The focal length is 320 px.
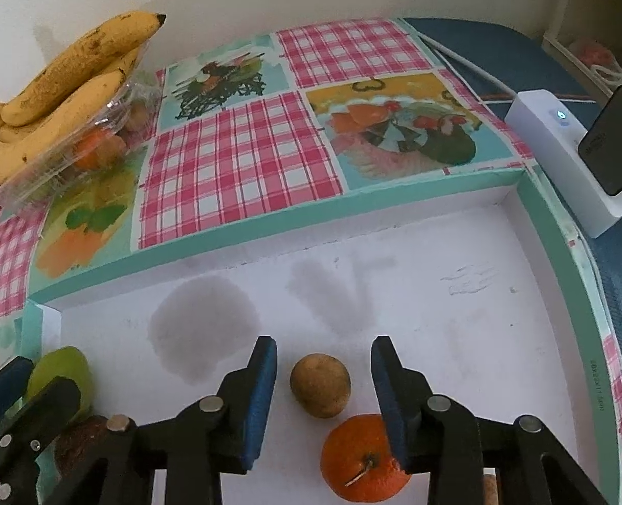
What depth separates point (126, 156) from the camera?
0.696ft

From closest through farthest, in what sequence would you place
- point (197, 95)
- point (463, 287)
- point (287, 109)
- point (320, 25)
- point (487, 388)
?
point (487, 388)
point (463, 287)
point (287, 109)
point (197, 95)
point (320, 25)

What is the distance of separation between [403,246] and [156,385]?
14.0 centimetres

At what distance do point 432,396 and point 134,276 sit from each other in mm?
144

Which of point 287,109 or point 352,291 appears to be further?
point 287,109

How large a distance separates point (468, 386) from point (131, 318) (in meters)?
0.172

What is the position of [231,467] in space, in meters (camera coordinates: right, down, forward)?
(-0.019, 0.051, 0.060)

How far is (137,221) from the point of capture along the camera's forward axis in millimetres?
176

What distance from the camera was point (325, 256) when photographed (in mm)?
150

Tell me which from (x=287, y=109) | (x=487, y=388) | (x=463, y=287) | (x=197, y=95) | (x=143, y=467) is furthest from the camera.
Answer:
(x=197, y=95)

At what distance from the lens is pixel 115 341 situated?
14.3cm

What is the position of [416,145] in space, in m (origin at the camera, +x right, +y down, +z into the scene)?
(0.063, -0.065, 0.174)

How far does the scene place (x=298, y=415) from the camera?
0.400 feet

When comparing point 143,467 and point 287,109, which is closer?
point 143,467

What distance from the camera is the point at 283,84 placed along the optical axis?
0.757ft

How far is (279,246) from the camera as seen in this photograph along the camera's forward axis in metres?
0.148

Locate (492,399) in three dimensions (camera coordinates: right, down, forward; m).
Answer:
(0.082, 0.066, 0.114)

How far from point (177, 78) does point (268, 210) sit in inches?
8.50

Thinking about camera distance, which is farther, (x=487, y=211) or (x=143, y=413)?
(x=487, y=211)

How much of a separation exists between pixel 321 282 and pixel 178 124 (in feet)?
0.603

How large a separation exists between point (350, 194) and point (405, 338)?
2.63 inches

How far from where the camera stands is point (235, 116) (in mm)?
219

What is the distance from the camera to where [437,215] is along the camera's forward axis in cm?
15.0
